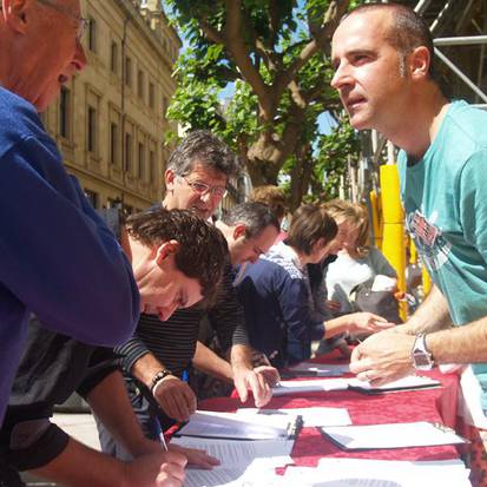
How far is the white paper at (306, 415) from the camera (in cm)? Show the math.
Edges: (236, 412), (349, 412)
Physical size ≈ 39.2 cm
Apparent size = 349 − 236 = 113 px
Focal length ≈ 680 px
Depth = focal length × physical size / apparent size = 680 × 39.2 / 113 = 235.9 cm
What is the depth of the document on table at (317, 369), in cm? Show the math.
Edges: (287, 369), (350, 372)
Physical size ≈ 33.2 cm
Apparent size = √((350 − 287)² + (372 − 369)²) = 63 px
Depth = focal length × physical size / apparent size = 680 × 33.2 / 63 = 358.3 cm
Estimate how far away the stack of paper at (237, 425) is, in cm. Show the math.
Edges: (185, 423), (298, 429)
Physical size ≈ 35.9 cm
Apparent size = √((298 − 185)² + (429 − 423)²) = 113 px
Depth = focal length × physical size / apparent size = 680 × 35.9 / 113 = 216.0 cm
